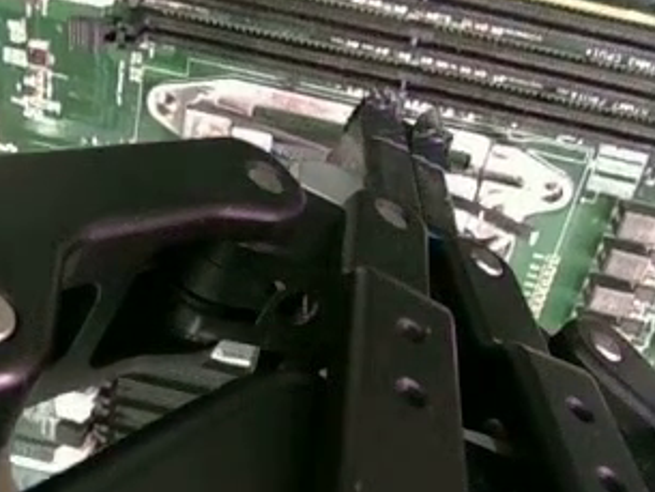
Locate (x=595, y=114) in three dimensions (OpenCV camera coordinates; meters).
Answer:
(0.059, -0.029, 0.188)

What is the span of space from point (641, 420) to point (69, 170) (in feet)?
0.248

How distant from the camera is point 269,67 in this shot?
194 millimetres

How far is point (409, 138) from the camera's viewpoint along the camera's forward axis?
0.152 meters

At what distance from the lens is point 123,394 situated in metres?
0.240

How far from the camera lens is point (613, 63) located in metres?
0.185

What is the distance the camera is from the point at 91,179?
0.094 metres

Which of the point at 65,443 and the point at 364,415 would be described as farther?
the point at 65,443

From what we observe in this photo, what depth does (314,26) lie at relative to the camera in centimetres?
18.5

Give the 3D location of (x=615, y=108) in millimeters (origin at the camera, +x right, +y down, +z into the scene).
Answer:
(65, -31, 191)

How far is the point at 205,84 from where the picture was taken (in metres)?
0.198

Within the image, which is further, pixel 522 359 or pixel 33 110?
pixel 33 110

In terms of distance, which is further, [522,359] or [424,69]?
[424,69]

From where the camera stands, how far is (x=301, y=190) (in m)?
0.113

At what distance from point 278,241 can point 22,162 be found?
0.108ft

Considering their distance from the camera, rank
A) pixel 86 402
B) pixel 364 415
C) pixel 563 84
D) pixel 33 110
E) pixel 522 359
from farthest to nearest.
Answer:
pixel 86 402, pixel 33 110, pixel 563 84, pixel 522 359, pixel 364 415

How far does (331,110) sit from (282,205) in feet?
0.309

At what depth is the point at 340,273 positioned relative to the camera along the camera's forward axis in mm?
104

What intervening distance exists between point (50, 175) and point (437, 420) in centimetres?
4.8

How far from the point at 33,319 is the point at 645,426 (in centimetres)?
7.5

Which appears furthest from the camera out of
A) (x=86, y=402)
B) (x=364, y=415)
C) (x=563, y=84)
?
(x=86, y=402)

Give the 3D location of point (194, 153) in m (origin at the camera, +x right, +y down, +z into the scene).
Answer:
(-0.017, -0.012, 0.109)

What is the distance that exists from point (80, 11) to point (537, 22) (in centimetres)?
9.8
